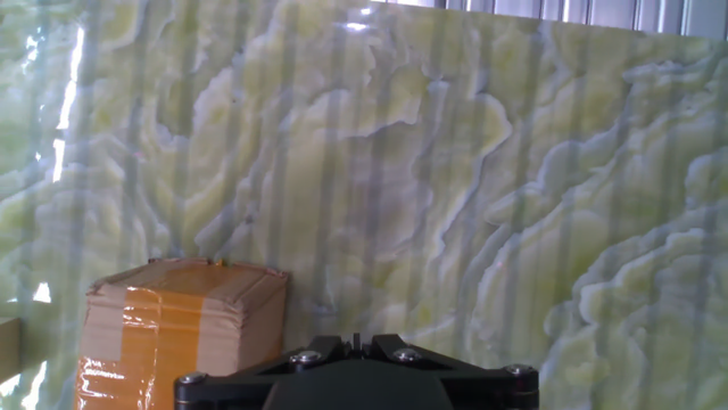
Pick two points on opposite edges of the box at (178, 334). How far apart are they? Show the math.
Real size ≈ 13.8 cm
Endpoints: (82, 334), (281, 334)
Size in pixels = 281 - 82 = 199 px
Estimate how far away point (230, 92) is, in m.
0.411
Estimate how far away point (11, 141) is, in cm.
40.9
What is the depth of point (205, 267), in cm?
39.6
